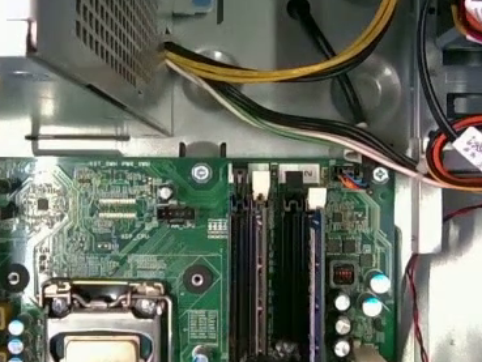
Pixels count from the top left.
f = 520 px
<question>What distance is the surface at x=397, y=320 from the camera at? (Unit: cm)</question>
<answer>22 cm</answer>
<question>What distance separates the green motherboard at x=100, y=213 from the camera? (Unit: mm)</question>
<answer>210 mm</answer>
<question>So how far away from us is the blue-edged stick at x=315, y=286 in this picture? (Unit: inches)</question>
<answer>8 in</answer>
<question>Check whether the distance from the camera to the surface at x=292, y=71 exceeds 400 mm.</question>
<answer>no</answer>
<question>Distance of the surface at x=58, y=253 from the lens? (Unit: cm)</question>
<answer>21 cm</answer>
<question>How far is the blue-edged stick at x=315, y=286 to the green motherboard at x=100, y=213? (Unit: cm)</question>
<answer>9 cm</answer>
